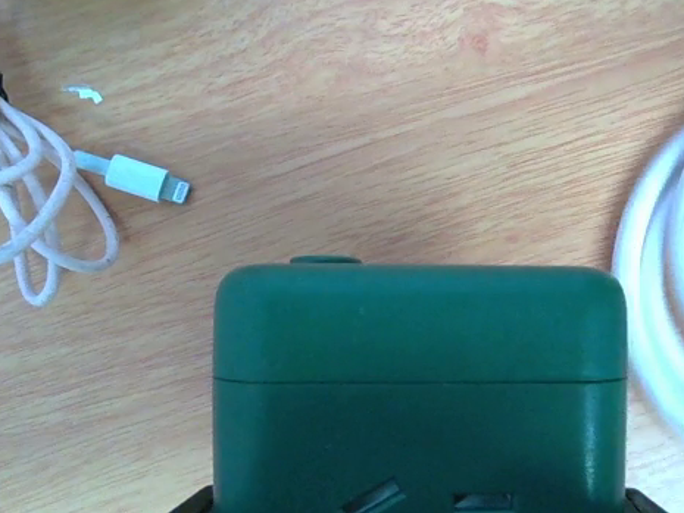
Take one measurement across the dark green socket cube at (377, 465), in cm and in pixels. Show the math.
True size ≈ 5.3 cm
Edge pixels: (215, 465), (624, 465)
Size in the image = 624 - 215 = 409 px
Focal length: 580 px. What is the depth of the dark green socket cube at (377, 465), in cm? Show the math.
Depth = focal length × true size / size in the image = 580 × 5.3 / 409 = 7.5 cm
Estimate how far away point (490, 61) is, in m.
0.16
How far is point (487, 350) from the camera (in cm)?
7.2
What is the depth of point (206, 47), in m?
0.16
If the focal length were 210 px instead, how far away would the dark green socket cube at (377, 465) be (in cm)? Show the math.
Depth = focal length × true size / size in the image = 210 × 5.3 / 409 = 2.7 cm
